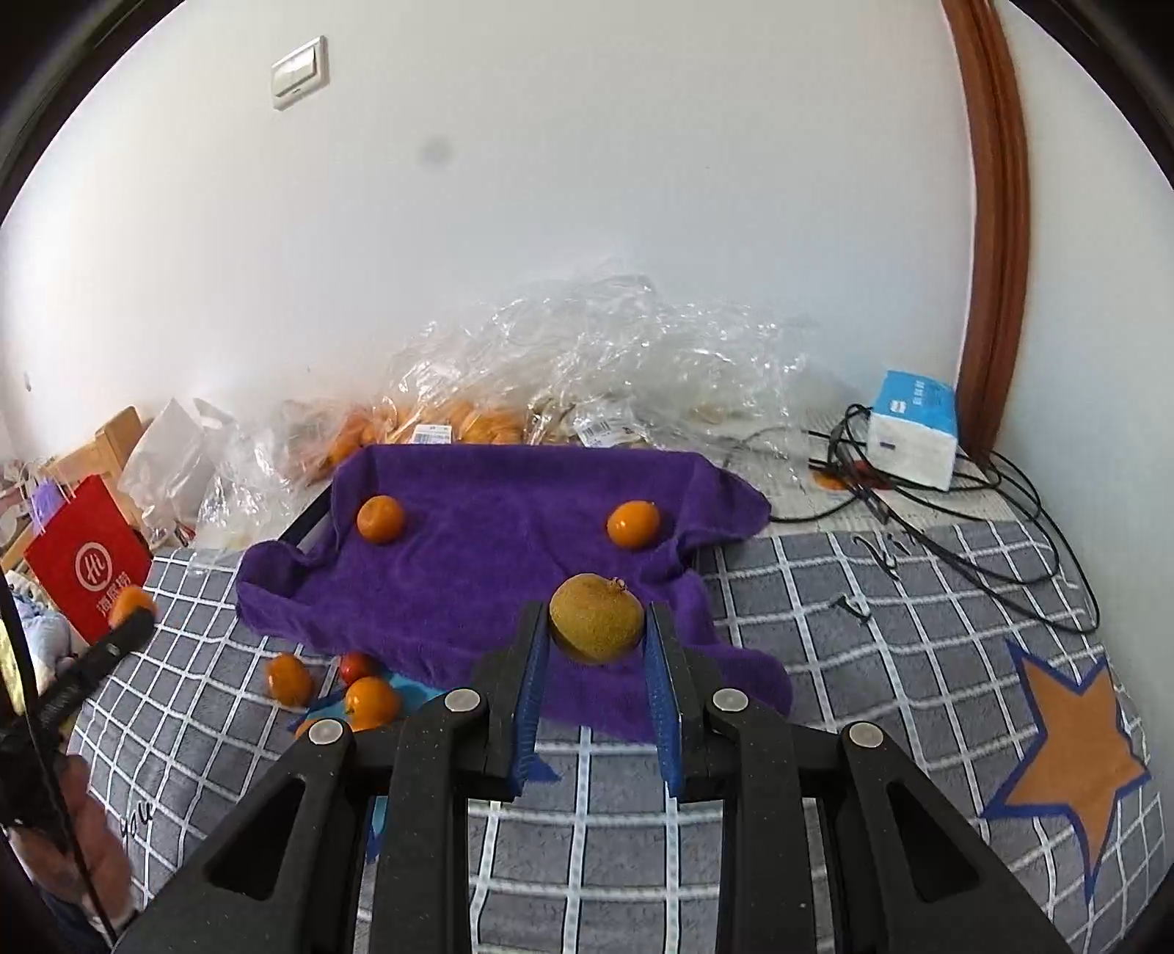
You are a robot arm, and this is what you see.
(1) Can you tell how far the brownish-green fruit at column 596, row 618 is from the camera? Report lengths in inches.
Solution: 4.2 inches
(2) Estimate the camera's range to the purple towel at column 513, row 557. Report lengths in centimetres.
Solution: 31.4 centimetres
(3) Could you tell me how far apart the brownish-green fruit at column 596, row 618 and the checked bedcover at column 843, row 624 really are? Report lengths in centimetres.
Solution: 19.6 centimetres
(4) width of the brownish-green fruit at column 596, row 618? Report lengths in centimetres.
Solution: 2.4 centimetres
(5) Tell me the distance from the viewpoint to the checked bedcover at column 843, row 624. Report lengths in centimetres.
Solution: 23.1 centimetres
